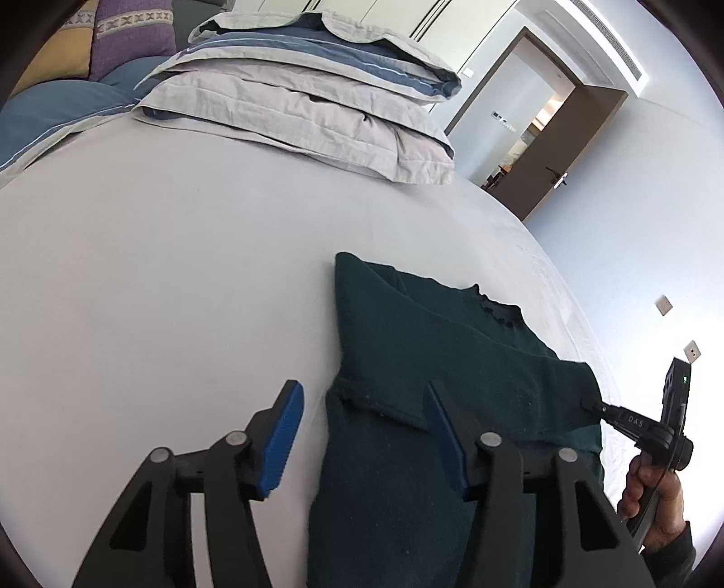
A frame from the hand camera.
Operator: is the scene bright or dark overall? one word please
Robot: bright
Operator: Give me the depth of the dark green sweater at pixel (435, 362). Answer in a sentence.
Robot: It's 25.4 cm away.
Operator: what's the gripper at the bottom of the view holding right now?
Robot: nothing, its jaws look empty
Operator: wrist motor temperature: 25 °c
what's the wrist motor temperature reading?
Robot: 25 °c
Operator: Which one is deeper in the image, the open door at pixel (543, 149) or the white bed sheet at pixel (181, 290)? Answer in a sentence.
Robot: The open door lies farther out.
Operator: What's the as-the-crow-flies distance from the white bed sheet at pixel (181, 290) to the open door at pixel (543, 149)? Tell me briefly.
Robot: 304.7 cm or so.
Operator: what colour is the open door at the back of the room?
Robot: the open door is dark brown.
